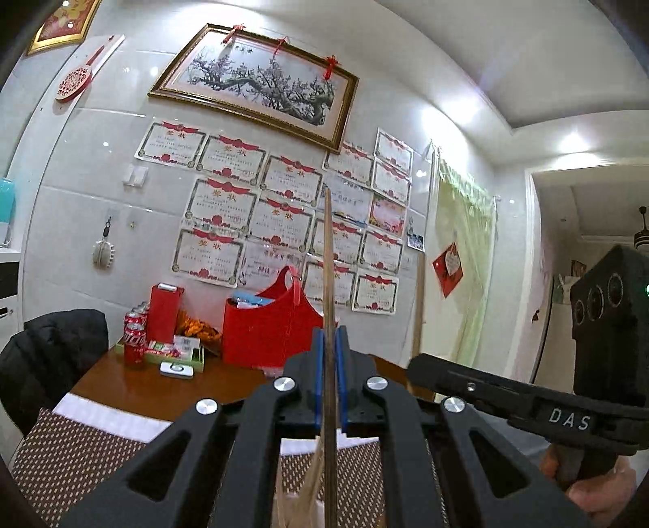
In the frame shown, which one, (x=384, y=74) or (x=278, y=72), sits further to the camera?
(x=384, y=74)

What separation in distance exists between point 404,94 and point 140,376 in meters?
1.99

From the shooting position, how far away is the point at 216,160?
2.873ft

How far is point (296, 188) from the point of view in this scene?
1.04 metres

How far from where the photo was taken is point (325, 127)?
107.0cm

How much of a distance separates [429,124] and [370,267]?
3.786 feet

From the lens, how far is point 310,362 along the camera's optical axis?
0.10 m

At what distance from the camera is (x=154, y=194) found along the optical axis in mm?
773

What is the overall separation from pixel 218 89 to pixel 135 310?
3.188 feet

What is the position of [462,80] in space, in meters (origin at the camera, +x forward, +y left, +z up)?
(1.138, -0.934, 1.304)

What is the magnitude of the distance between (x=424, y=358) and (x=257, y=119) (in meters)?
1.12

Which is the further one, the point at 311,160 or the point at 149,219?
the point at 311,160

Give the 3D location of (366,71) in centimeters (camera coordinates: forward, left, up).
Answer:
(118.7, -25.9, 125.7)

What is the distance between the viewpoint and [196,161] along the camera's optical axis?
0.84m

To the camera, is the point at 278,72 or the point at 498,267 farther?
the point at 498,267

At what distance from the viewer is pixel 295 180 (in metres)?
1.03

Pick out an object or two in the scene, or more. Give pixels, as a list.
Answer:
- black jacket (48, 358)
- brown wooden chopstick (327, 252)

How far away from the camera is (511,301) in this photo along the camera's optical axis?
1.64m
